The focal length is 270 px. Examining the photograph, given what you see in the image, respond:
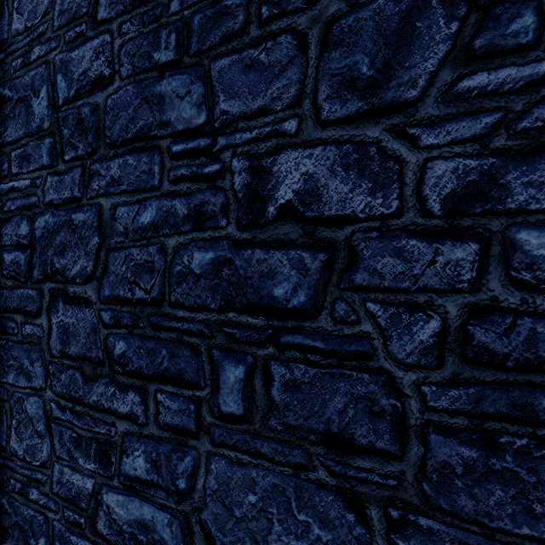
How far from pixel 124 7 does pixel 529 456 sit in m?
3.16

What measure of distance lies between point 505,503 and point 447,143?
1372 mm

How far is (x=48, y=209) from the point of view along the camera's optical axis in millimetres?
2105

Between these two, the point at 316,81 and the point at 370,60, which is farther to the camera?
the point at 316,81

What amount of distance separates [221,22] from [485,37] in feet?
4.18

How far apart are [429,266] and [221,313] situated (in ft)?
3.35

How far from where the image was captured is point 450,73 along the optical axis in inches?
42.3

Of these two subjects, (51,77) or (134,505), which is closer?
(134,505)

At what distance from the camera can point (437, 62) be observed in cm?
109

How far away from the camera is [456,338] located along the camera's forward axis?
1.06m

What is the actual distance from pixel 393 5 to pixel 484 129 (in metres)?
0.67

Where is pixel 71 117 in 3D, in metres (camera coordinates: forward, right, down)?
(2.00, -1.47, -1.14)

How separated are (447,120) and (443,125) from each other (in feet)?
0.07

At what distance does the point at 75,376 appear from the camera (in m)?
1.97

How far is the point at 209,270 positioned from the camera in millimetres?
1519

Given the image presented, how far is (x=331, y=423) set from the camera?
1.25 metres

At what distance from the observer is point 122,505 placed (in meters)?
1.78

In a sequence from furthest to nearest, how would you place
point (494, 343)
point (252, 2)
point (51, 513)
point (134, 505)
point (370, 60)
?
point (51, 513) > point (134, 505) > point (252, 2) > point (370, 60) > point (494, 343)

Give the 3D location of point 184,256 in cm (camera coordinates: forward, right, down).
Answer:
(159, -51, -9)

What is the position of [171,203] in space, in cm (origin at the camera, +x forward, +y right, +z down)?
(163, -60, -41)

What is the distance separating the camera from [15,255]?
2.28 metres

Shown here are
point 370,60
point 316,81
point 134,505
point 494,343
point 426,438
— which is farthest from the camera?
point 134,505

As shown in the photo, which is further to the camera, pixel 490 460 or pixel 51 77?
pixel 51 77
